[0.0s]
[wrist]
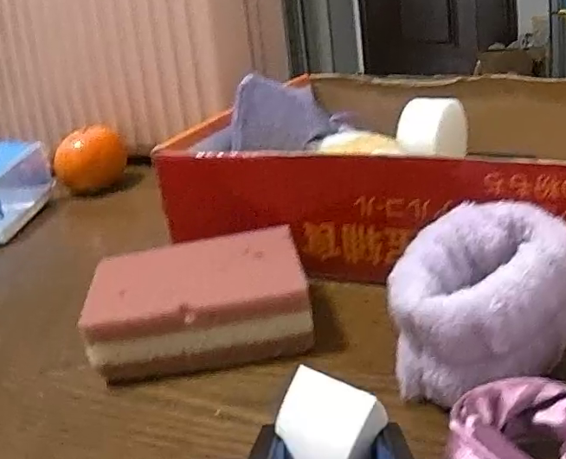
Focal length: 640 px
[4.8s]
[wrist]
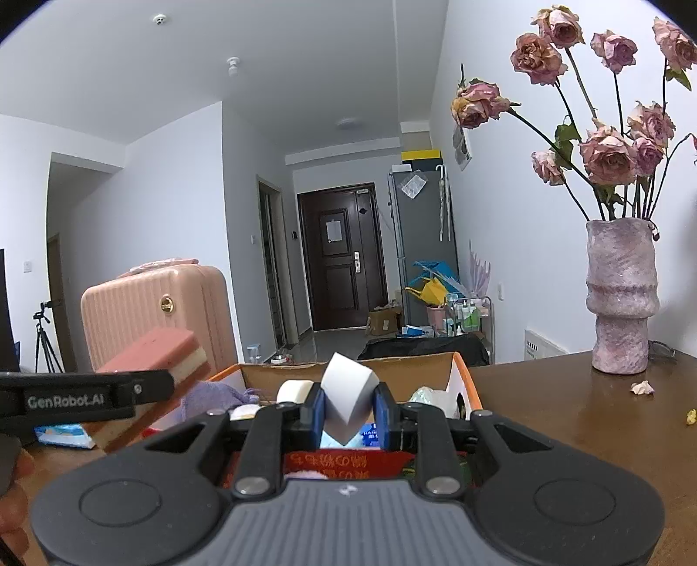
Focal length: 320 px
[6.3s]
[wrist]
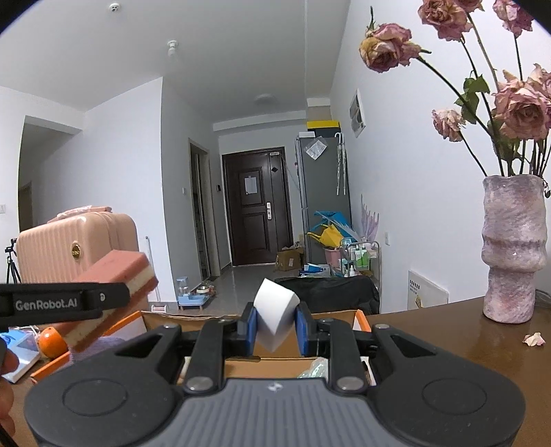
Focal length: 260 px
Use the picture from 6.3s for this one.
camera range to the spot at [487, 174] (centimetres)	54.0
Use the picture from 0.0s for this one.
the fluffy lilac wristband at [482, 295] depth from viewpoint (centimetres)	20.3
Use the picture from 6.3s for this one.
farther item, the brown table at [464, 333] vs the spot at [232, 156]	spot at [232, 156]
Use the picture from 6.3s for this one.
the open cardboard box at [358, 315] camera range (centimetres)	28.8
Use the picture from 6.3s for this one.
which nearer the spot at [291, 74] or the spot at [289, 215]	spot at [291, 74]
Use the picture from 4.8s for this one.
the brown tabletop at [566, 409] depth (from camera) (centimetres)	32.4
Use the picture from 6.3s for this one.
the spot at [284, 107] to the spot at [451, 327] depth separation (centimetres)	341.6
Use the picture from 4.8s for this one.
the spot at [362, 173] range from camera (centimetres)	441.9
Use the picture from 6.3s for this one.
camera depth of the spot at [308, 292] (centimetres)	109.3
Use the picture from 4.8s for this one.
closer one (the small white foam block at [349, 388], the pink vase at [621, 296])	small white foam block
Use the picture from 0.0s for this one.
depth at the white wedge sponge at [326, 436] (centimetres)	12.3
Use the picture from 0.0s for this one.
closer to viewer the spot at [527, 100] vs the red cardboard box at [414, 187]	red cardboard box at [414, 187]
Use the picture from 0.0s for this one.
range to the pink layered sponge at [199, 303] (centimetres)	26.4
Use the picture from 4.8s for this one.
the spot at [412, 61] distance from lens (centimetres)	197.8
